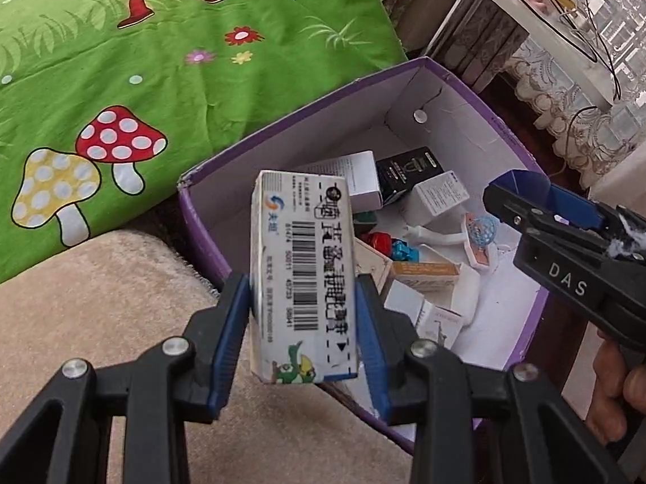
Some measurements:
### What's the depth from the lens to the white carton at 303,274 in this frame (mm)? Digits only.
110

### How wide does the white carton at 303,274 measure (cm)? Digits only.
3.5

